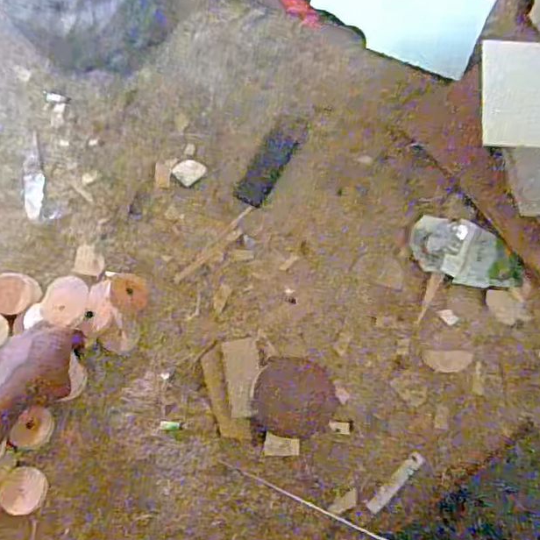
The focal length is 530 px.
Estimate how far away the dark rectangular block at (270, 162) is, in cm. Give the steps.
Opposite edges: (297, 118), (243, 205)
Physical size ≈ 14.0 cm
Size in the image = √((297 − 243)² + (205 − 118)²) = 102 px
Depth = focal length × physical size / size in the image = 530 × 14.0 / 102 = 72.7 cm
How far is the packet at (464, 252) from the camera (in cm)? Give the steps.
Opposite edges: (408, 236), (521, 273)
Physical size ≈ 14.8 cm
Size in the image = √((521 − 408)² + (273 − 236)²) = 119 px
Depth = focal length × physical size / size in the image = 530 × 14.8 / 119 = 65.9 cm
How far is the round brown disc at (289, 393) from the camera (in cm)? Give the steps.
Opposite edges: (252, 398), (337, 398)
Physical size ≈ 10.1 cm
Size in the image = 337 − 252 = 85 px
Depth = focal length × physical size / size in the image = 530 × 10.1 / 85 = 63.0 cm
